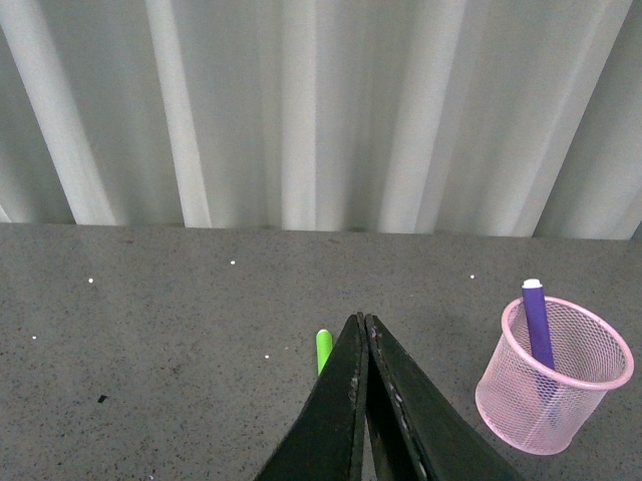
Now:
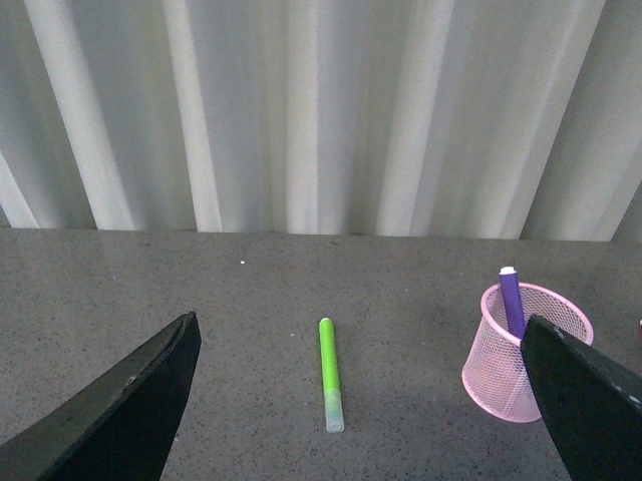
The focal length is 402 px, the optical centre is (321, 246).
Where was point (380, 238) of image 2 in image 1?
[383, 236]
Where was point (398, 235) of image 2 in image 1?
[403, 232]
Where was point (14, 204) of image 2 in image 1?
out of view
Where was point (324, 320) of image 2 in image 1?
[322, 331]
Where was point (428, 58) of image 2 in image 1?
[441, 37]
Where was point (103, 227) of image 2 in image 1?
[82, 222]
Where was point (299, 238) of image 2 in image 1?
[295, 235]
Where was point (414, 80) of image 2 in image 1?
[425, 62]
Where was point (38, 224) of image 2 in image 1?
[9, 218]
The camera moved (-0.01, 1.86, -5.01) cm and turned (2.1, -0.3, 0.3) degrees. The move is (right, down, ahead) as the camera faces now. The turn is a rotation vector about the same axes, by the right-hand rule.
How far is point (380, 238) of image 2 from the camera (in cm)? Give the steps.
Same point in image 1: (383, 236)
Lens distortion: small
Corrected for the turn = (383, 236) rotated by (-2.1, 0.3, -0.3) degrees = (385, 250)
Parallax in y = 250 - 238 = 12 px
Pixels from centre = 250 - 246 = 4 px
Depth = (focal length · move down - pixels from centre · move ahead) / parallax = (402 · 1.86 - 4 · (-5.01)) / 12 = (747.72 - (-20.04)) / 12 = 767.76 / 12 = 64.0 cm
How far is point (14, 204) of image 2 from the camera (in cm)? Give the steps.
Same point in image 1: out of view, so can't triangulate
Depth by eye ≈ 60.1 cm
